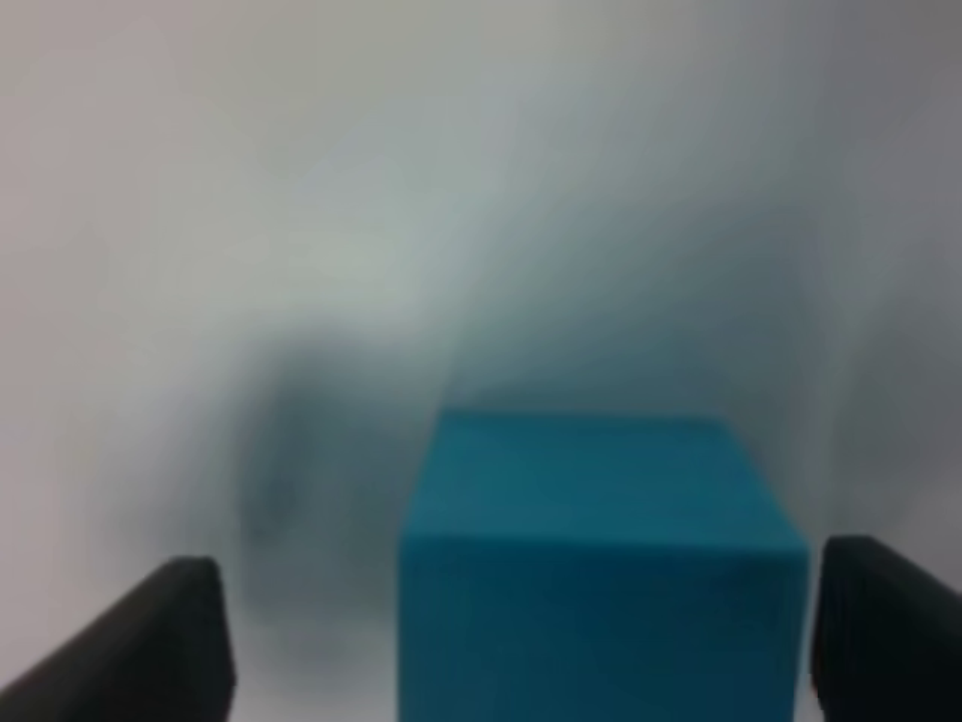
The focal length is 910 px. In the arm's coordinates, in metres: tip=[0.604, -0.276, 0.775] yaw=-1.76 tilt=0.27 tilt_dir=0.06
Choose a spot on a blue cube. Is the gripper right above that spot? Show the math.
Blue cube: at (602, 570)
Going straight down, the gripper lands at: (503, 590)
Gap right in the picture ~ 0.010 m
Gap up in the picture ~ 0.010 m
Picture right, in the arm's axes = (cos(yaw), sin(yaw)) = (cos(-1.76), sin(-1.76)) = (-0.188, -0.982)
Picture up, in the arm's axes = (-sin(yaw), cos(yaw)) = (0.982, -0.188)
Move = gap right * picture right + gap up * picture up = 0.010 * (-0.188, -0.982) + 0.010 * (0.982, -0.188) = (0.008, -0.012) m
Target = tip + move = (0.604, -0.276) + (0.008, -0.012) = (0.612, -0.288) m
Length of the move = sqrt(0.008**2 + (-0.012)**2) = 0.014 m
Lined up (within 0.02 m)? 0.014 < 0.02, so yes
